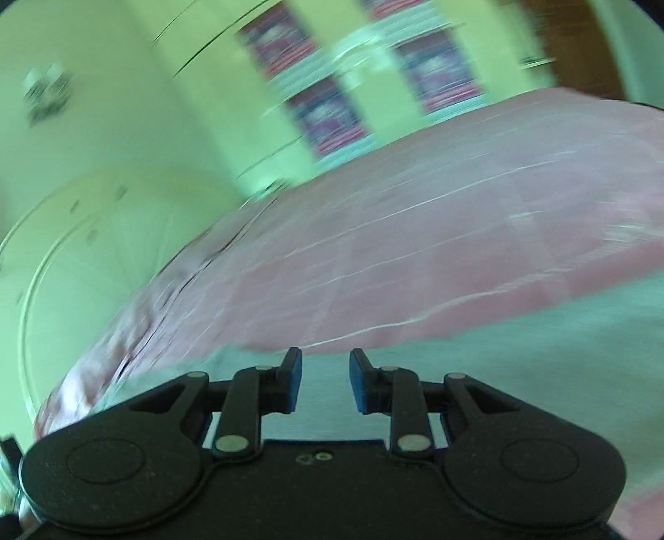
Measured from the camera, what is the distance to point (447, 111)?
1522 millimetres

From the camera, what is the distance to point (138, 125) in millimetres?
1385

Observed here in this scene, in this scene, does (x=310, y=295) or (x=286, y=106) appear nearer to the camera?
(x=310, y=295)

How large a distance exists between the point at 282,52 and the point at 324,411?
79.12 inches

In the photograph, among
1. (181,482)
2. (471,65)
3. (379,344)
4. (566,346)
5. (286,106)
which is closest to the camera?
(181,482)

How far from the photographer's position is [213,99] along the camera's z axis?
5.811 ft

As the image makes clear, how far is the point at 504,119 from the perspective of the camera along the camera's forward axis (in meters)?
0.677

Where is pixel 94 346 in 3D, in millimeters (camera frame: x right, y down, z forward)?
(-728, 192, 767)

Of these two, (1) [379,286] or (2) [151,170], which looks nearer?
(1) [379,286]

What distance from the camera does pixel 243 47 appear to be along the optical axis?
1.517m

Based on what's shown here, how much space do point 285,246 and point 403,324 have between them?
458 mm

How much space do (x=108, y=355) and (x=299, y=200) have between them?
31.74 inches

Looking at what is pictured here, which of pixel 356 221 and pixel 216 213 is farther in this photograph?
pixel 216 213

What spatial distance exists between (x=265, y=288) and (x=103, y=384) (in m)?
0.553

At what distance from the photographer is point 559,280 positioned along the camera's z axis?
0.210m

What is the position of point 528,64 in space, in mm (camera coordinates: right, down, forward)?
(1202, -1315, 1206)

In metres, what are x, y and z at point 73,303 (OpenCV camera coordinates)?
(-1.004, 0.074, 0.935)

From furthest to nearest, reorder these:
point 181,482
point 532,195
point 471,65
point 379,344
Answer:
point 471,65
point 532,195
point 379,344
point 181,482

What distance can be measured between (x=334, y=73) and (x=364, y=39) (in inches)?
11.37

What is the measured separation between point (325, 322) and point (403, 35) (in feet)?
5.860

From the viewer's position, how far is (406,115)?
5.265 feet

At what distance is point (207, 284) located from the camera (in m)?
0.816

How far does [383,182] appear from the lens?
722mm
